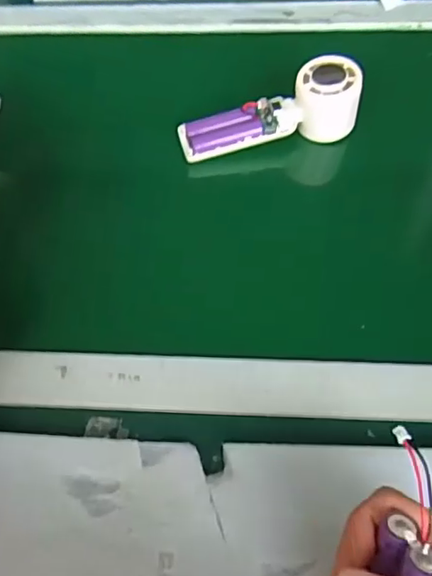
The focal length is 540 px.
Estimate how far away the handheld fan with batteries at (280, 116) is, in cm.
49.1
